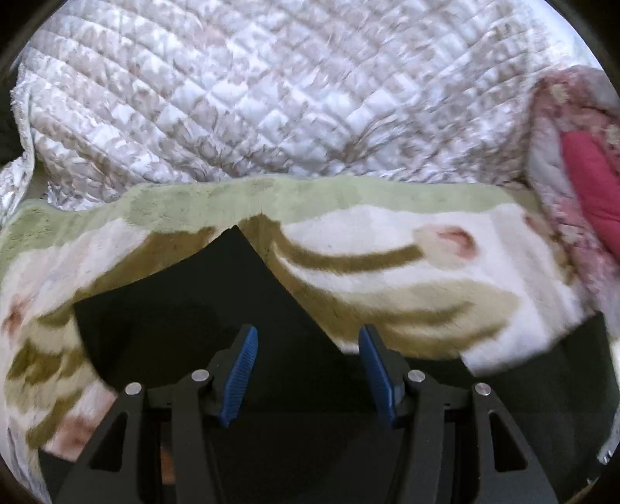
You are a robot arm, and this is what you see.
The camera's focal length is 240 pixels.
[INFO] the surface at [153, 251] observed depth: 0.174 m
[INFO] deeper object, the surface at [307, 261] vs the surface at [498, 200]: the surface at [498, 200]
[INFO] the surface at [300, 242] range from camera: 0.191 m
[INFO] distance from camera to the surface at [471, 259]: 0.185 m
